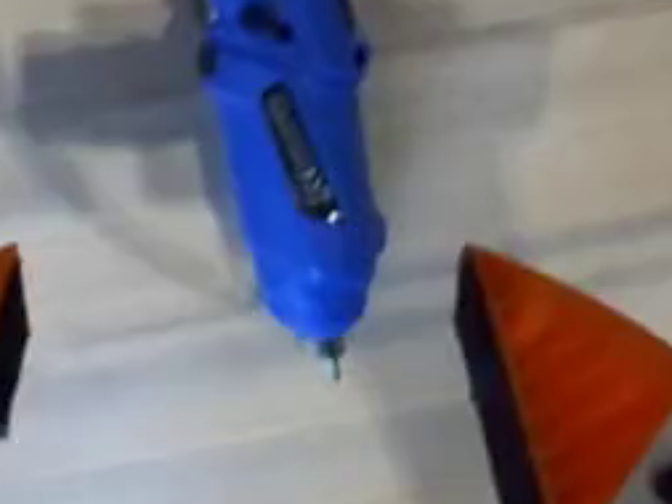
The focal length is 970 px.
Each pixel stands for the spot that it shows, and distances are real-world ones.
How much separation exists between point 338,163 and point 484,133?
0.075 meters

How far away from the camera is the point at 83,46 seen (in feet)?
1.057

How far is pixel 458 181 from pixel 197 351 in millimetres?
118

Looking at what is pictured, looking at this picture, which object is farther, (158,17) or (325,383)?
(325,383)

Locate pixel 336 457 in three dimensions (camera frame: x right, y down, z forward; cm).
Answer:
(-0.1, 8.5, 40.8)

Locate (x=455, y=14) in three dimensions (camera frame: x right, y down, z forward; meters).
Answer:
(0.041, -0.083, 0.344)

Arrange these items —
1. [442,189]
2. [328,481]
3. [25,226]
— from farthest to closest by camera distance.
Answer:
[328,481]
[442,189]
[25,226]

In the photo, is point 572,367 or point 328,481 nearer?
point 572,367

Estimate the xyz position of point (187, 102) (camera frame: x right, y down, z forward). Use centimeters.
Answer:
(-5.2, -5.3, 33.7)

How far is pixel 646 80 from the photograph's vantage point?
369 mm

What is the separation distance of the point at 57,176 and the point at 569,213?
0.635 feet

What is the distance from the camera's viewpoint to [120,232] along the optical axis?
1.149 feet

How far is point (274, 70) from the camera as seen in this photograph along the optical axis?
0.972 ft

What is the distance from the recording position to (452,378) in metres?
0.403

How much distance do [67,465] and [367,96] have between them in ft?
0.619

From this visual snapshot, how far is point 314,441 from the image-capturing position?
402 millimetres

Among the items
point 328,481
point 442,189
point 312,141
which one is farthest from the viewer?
point 328,481

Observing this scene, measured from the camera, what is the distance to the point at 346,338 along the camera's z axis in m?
0.386

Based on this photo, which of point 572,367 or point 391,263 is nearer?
point 572,367

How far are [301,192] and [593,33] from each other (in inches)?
4.98

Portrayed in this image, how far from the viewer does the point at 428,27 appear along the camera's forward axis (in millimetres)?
344

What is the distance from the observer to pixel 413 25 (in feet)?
1.125

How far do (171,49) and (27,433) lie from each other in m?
0.163
